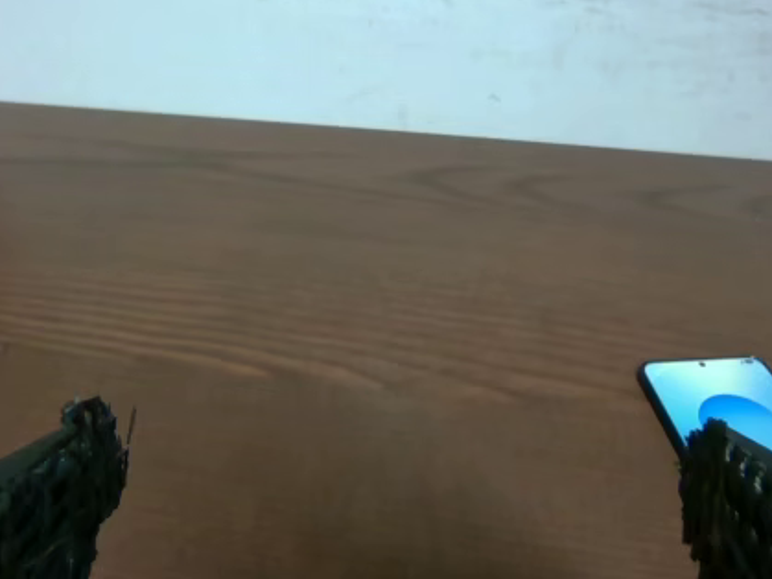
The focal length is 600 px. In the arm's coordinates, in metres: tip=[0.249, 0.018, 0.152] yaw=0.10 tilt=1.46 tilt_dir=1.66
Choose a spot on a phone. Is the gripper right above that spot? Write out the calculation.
Phone: at (726, 388)
Spot straight below the gripper: below the picture
Gap right in the picture: about 0.181 m
Gap up in the picture: about 0.166 m
Picture right, in the arm's axes = (cos(yaw), sin(yaw)) = (cos(0.10), sin(0.10)) = (0.995, 0.100)
Picture up, in the arm's axes = (-sin(yaw), cos(yaw)) = (-0.100, 0.995)
Move = gap right * picture right + gap up * picture up = 0.181 * (0.995, 0.100) + 0.166 * (-0.100, 0.995) = (0.163, 0.183) m
Target = tip + move = (0.249, 0.018) + (0.163, 0.183) = (0.412, 0.201) m
Length of the move = sqrt(0.163^2 + 0.183^2) = 0.245 m
Lined up (within 0.02 m)? 0.245 >= 0.02, so no
